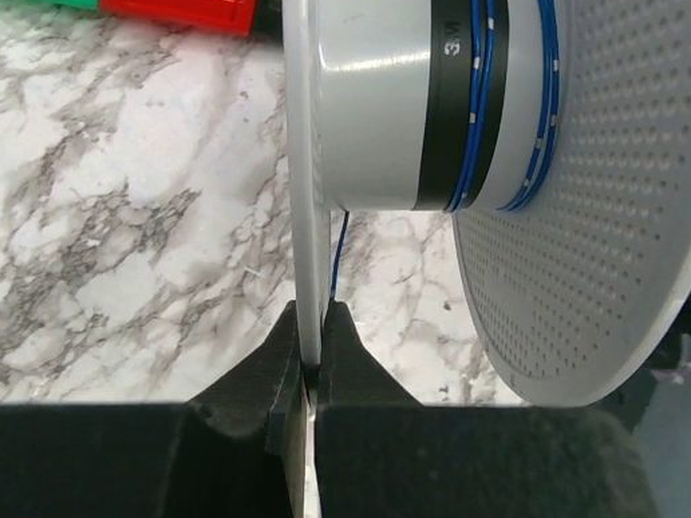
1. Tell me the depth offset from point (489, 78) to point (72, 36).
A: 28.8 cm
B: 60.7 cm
A
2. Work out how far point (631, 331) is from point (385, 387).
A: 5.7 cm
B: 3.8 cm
A
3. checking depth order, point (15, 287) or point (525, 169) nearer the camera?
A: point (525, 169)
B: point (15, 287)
A
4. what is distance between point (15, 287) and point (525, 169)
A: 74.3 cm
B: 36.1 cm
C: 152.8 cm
B
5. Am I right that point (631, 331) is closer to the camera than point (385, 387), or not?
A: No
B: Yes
A
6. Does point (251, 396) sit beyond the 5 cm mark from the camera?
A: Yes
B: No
A
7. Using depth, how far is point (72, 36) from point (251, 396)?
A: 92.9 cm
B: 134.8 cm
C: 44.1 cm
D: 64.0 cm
C
